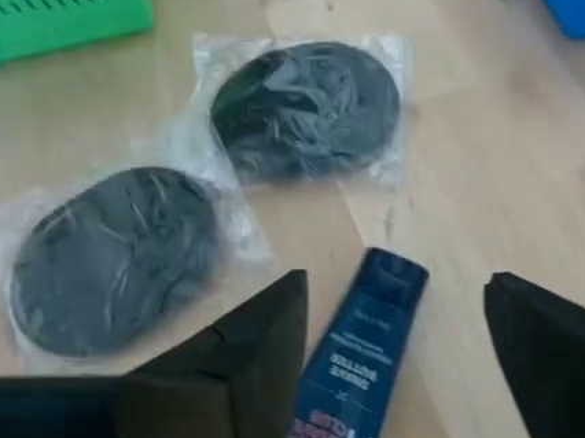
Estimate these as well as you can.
**Question:** What would it take, sideways and vertically, for the arm to point at the dark tube, in mm? Number only. Positive means left and up.
**Answer:** [9, -55]

**Question:** How much farther forward along the gripper's axis is the dark tube than the fingertips, in mm? Number only.
**Answer:** 42

